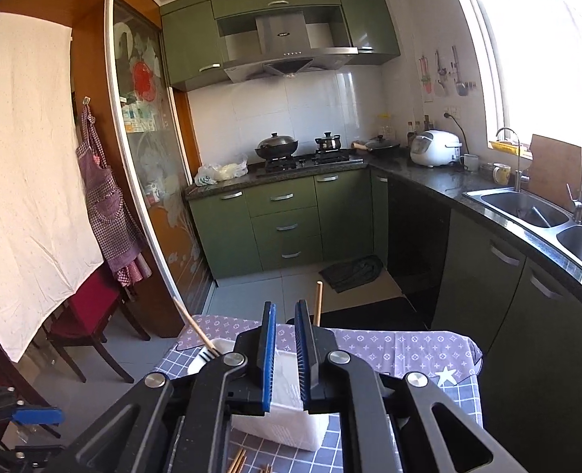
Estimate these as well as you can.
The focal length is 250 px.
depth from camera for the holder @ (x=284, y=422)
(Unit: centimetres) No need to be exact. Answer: 20cm
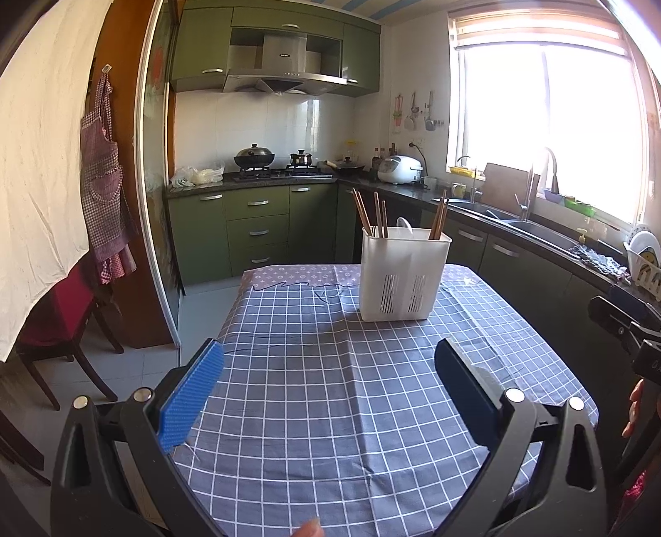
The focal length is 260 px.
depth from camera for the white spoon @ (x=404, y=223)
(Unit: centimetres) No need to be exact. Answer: 43cm
